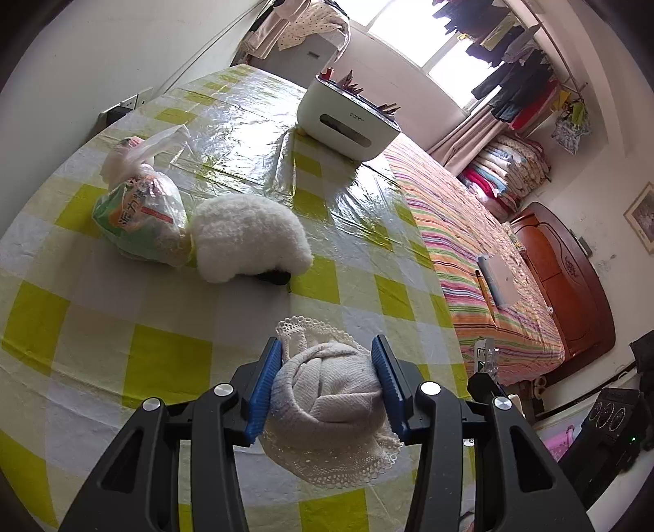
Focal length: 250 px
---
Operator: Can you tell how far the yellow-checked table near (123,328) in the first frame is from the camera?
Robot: about 12.0 cm
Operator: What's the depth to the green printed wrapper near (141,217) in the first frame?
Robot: about 12.6 cm
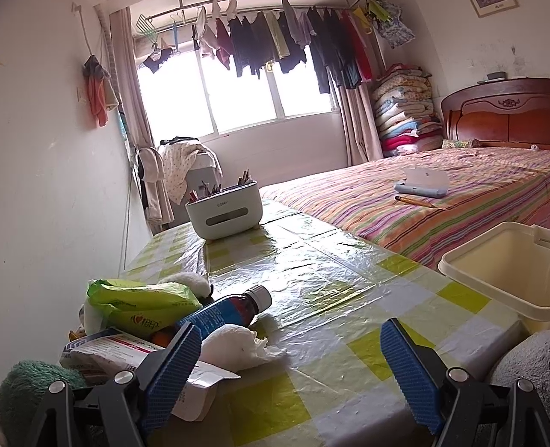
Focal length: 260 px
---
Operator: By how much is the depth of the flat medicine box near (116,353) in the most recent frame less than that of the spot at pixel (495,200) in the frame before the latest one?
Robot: 193.4 cm
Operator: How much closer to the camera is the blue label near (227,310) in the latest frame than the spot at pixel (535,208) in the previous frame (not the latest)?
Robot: 167.2 cm
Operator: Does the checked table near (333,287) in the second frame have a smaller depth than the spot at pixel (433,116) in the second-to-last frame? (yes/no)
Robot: yes
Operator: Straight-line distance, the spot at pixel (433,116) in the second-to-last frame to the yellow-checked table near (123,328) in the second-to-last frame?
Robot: about 305.7 cm
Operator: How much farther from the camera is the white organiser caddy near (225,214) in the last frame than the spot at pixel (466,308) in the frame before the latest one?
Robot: 25.1 cm
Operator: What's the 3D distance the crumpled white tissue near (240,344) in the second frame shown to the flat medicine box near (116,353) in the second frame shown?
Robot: about 9.8 cm
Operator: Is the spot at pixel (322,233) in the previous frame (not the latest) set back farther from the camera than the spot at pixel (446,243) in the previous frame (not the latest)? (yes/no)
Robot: no
